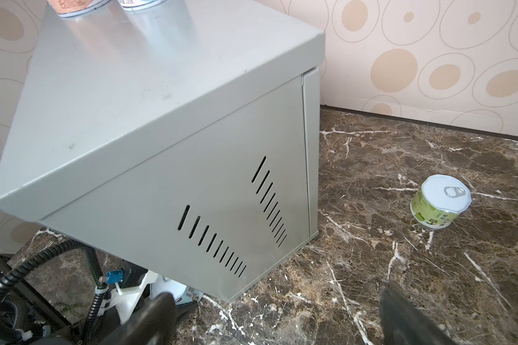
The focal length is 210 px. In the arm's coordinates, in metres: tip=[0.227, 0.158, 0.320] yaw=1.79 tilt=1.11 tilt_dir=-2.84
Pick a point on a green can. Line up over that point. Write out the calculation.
Green can: pixel (441, 201)
Where the gripper would land: (306, 334)
Gap right in the image ~ 0.253 m
Gap up in the image ~ 0.175 m
Image right, in the arm's axes = (cos(yaw), sin(yaw)) = (cos(1.79), sin(1.79)) = (-0.217, 0.976)
Image up, in the arm's axes = (-sin(yaw), cos(yaw)) = (-0.976, -0.217)
Move = gap right * image right + gap up * image up = 0.253 * (-0.217, 0.976) + 0.175 * (-0.976, -0.217) = (-0.226, 0.209) m
Target = tip + move = (0.227, 0.158) + (-0.226, 0.209) = (0.001, 0.367) m
Length of the move = sqrt((-0.226)**2 + 0.209**2) = 0.308 m
Already lined up (within 0.02 m)? 0.308 >= 0.02, so no
